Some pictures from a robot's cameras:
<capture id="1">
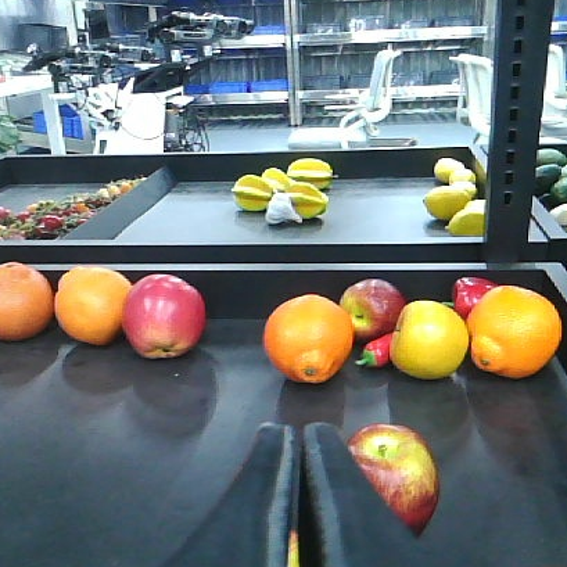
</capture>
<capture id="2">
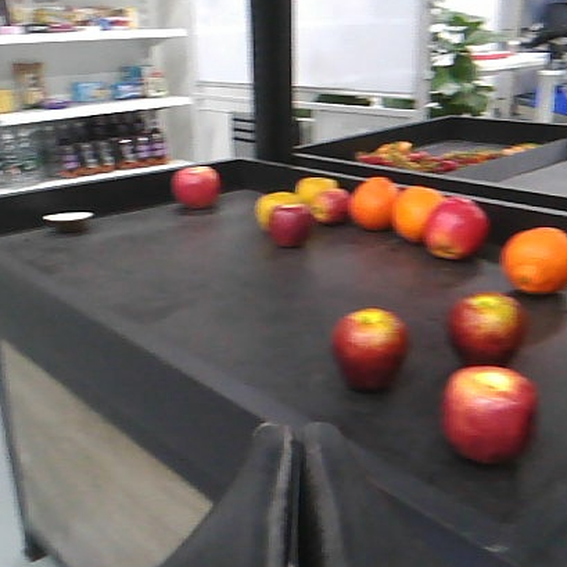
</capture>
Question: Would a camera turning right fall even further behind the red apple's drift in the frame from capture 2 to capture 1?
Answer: yes

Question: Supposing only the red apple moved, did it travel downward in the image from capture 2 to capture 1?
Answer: yes

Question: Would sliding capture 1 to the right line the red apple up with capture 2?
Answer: yes

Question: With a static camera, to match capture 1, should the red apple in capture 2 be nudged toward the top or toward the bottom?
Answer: toward the bottom

